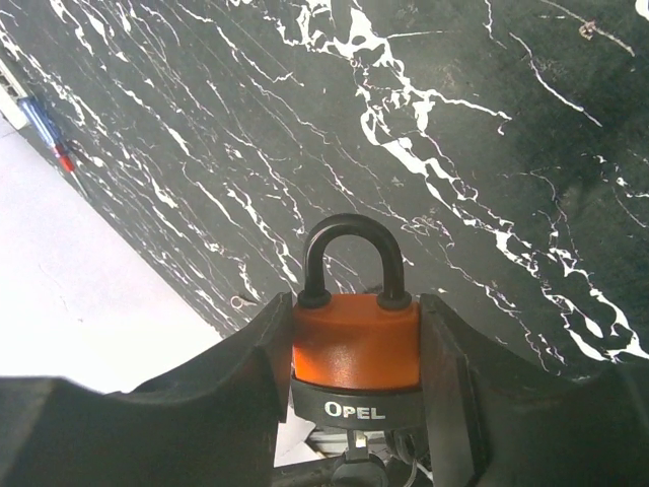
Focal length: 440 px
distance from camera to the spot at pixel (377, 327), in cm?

13.6

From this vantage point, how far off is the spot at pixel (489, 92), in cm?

19.7

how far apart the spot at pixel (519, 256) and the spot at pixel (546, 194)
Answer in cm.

4.6

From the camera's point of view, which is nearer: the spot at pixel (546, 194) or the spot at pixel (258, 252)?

spot at pixel (546, 194)

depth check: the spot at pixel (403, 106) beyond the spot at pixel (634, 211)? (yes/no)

yes

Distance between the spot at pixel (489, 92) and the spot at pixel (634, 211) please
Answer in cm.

8.5

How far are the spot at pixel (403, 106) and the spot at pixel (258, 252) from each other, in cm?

26.2

